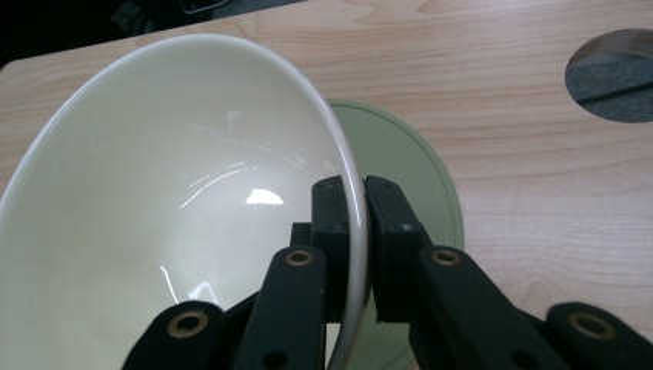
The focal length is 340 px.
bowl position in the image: (177, 201)
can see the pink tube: no
